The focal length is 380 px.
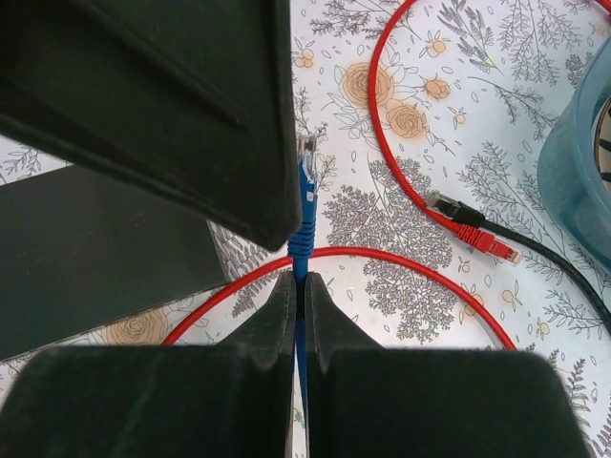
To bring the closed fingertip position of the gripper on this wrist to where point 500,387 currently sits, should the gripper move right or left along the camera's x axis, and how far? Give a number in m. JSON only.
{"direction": "right", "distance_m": 0.018}

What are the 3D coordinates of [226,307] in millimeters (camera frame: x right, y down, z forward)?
(-52, 49, 244)

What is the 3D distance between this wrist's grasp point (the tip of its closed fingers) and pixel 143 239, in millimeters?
121

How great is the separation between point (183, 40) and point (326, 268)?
0.199 meters

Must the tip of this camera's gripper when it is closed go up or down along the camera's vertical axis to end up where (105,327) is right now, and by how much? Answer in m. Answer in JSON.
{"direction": "down", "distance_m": 0.041}

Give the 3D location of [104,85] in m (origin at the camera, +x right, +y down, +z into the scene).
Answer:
(-0.038, -0.028, 0.069)

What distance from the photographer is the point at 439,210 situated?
0.853 feet

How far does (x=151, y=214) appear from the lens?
0.226m

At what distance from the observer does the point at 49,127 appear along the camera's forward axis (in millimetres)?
65

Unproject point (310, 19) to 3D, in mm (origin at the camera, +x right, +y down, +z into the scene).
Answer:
(4, -168, 293)

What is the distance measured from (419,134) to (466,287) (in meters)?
0.118

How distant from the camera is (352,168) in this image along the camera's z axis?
0.271m

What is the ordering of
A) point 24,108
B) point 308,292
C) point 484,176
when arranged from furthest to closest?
point 484,176 → point 308,292 → point 24,108

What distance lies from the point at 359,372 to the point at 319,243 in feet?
0.739

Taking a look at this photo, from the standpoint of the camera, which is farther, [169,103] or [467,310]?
[467,310]

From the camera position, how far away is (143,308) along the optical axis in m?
0.216

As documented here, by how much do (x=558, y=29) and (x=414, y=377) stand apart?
1.292 feet

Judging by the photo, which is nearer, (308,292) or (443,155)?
(308,292)

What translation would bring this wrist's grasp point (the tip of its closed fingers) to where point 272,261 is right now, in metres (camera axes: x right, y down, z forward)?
(-0.021, 0.000, 0.101)

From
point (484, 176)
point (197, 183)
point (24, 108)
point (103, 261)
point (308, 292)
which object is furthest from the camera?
point (484, 176)

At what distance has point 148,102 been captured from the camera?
0.243 ft

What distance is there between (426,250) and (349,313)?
7.1 centimetres

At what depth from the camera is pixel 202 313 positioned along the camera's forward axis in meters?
0.239

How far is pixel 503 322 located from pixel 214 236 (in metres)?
0.209

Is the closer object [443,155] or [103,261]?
[103,261]

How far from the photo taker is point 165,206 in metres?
0.228

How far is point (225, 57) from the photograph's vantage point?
0.247ft
